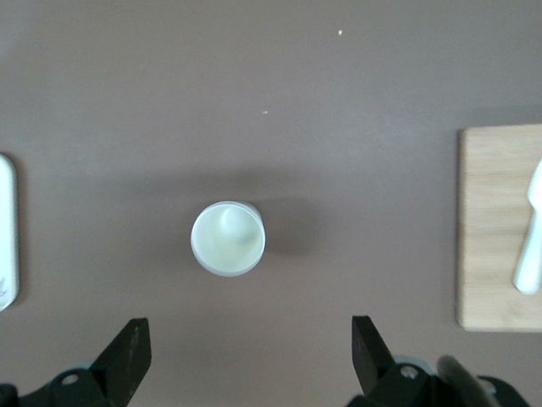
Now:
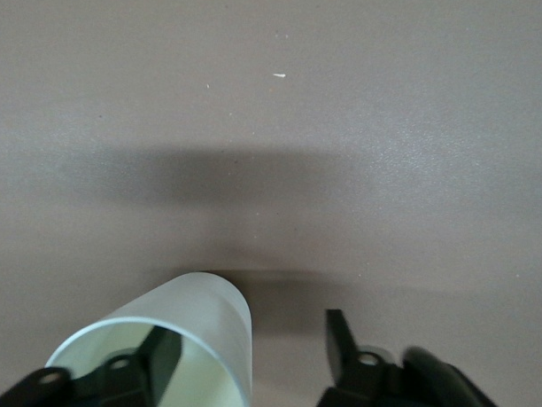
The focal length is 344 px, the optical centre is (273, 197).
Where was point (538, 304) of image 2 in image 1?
[386, 201]
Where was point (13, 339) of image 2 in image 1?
[153, 245]
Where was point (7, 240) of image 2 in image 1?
[147, 198]
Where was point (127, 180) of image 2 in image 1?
[202, 164]
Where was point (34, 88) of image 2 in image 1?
[155, 126]
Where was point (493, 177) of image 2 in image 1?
[361, 148]
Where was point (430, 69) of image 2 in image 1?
[330, 104]
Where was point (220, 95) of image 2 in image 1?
[241, 123]
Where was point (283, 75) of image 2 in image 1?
[267, 112]
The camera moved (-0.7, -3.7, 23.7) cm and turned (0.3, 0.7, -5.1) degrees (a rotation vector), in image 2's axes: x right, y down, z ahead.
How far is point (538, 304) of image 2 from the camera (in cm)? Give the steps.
Same point in image 1: (386, 201)
Lens distortion: small
Corrected for the turn = (386, 201) rotated by (-0.3, -0.7, 5.1) degrees = (381, 213)
Parallax in x = 381 - 538 = -157 px
Pixels from centre = 381 - 273 = 108 px
Depth = (focal length · move right - pixels from centre · move ahead) / parallax = (344 · (-0.7) - 108 · 23.7) / (-157) = (-240.8 - 2559.6) / (-157) = -2800.4 / (-157) = 17.8 cm
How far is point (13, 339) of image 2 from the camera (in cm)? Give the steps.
Same point in image 1: (153, 245)
Lens distortion: small
Corrected for the turn = (153, 245) rotated by (-0.3, -0.7, 5.1) degrees = (144, 236)
Parallax in x = 144 - 13 = 131 px
Pixels from centre = 144 - 273 = -129 px
Depth = (focal length · move right - pixels from centre · move ahead) / parallax = (344 · (-0.7) - (-129) · 23.7) / 131 = (-240.8 - (-3057.3)) / 131 = 2816.5 / 131 = 21.5 cm
